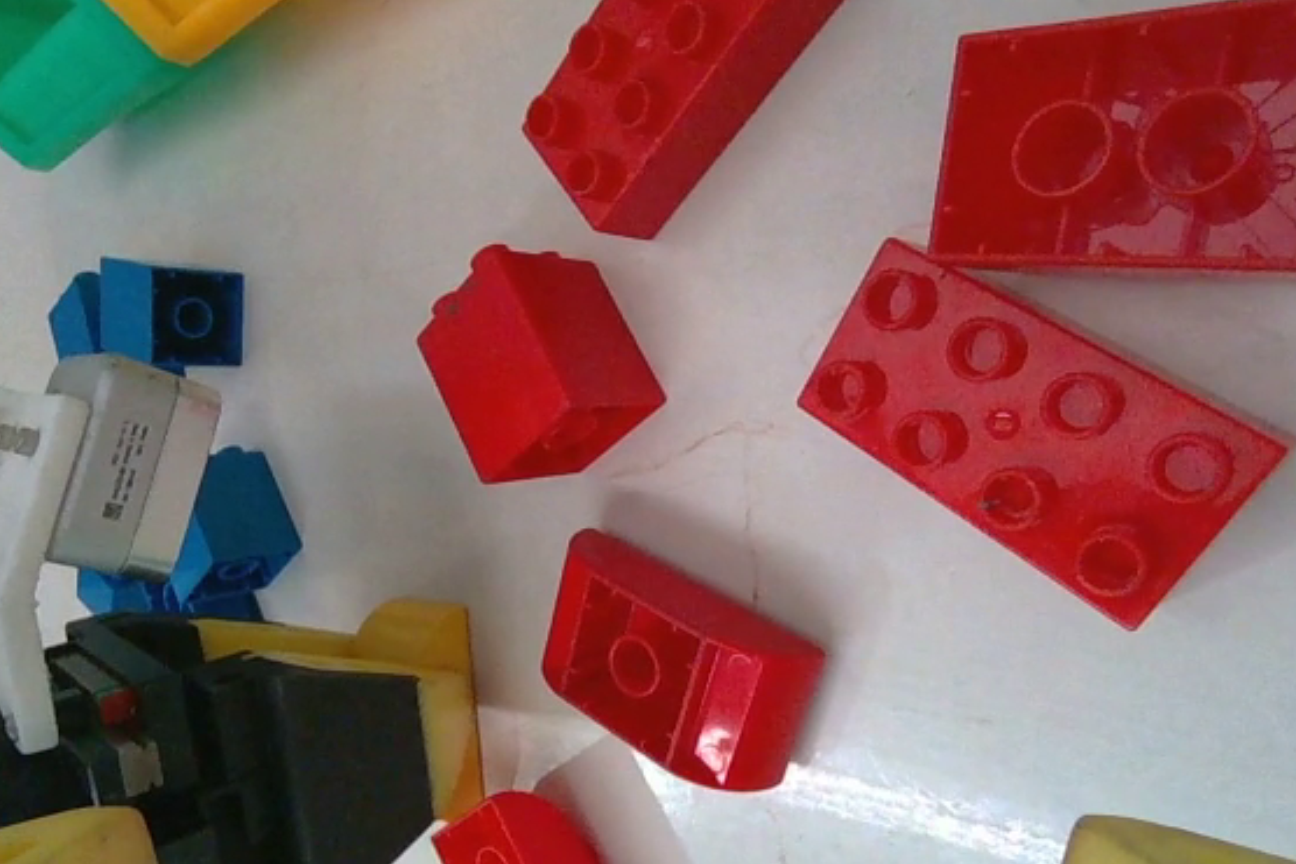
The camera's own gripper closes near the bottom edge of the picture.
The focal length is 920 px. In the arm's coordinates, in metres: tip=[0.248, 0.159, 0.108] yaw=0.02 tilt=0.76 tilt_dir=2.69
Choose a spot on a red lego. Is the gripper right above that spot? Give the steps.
Red lego: at (1171, 138)
Where the gripper would land: (945, 654)
Offset right in the picture ≈ 0.033 m
Offset up in the picture ≈ 0.079 m
Picture right, in the arm's axes = (cos(yaw), sin(yaw)) = (cos(0.02), sin(0.02)) = (1.000, 0.020)
Picture up, in the arm's axes = (-sin(yaw), cos(yaw)) = (-0.020, 1.000)
Move = offset right · picture right + offset up · picture up = 0.033 · (1.000, 0.020) + 0.079 · (-0.020, 1.000) = (0.031, 0.080) m
New position = tip + move = (0.248, 0.159) + (0.031, 0.080) = (0.279, 0.239) m
Distance to move = √(0.031² + 0.080²) = 0.086 m
Lined up (within 0.02 m)? 0.086 ≥ 0.02, so no
